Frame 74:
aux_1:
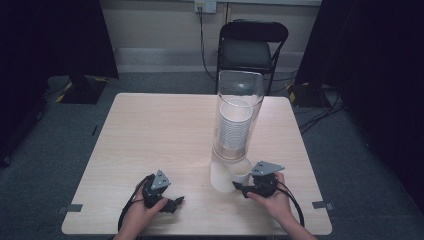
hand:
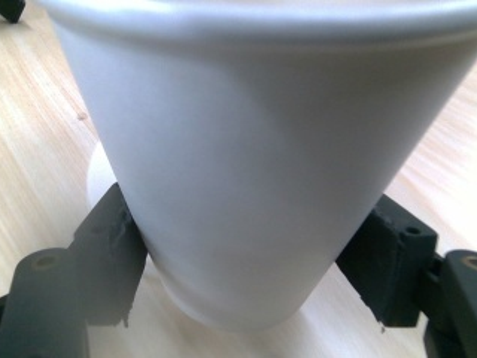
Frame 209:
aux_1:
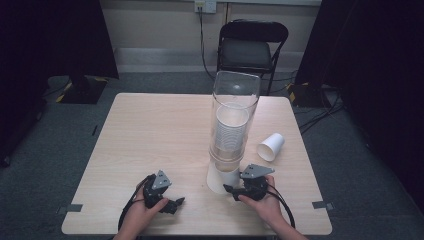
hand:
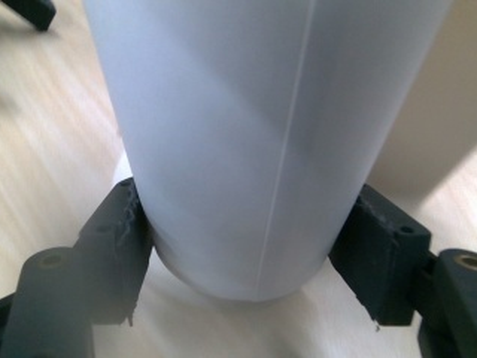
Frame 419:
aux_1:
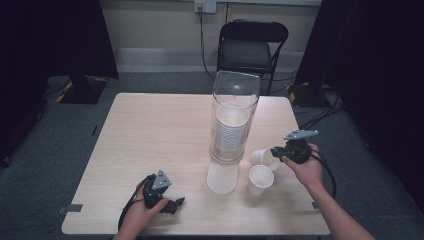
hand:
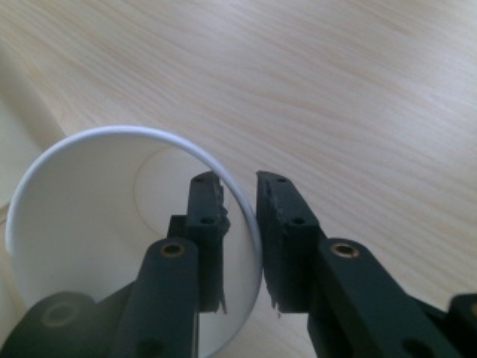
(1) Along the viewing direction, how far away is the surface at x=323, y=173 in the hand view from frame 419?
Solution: Maybe 215 mm.
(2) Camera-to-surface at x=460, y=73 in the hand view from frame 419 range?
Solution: I'd say 269 mm.
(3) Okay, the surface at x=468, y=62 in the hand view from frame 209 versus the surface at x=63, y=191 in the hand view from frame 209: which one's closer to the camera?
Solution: The surface at x=468, y=62 in the hand view from frame 209 is nearer.
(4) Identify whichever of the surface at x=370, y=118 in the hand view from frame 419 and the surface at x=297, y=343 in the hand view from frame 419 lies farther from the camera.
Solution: It's the surface at x=370, y=118 in the hand view from frame 419.
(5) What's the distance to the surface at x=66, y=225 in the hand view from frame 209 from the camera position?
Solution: About 138 mm from the camera.
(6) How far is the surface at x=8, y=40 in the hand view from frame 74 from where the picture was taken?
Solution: Estimated at 219 mm.
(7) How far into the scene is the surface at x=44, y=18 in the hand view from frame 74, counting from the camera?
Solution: Around 238 mm.
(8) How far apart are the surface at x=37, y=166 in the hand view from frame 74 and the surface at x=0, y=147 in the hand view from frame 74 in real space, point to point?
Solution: Roughly 28 mm in a straight line.
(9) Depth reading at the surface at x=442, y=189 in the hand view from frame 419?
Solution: Estimated at 219 mm.
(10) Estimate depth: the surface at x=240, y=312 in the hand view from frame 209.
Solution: 123 mm or so.
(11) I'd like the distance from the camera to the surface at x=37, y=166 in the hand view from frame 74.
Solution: Close to 160 mm.
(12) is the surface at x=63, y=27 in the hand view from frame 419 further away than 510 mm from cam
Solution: no
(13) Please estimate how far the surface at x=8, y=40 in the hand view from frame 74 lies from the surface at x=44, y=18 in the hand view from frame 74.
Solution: 35 mm or so.
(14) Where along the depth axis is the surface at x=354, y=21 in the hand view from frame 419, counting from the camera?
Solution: Its depth is about 287 mm.
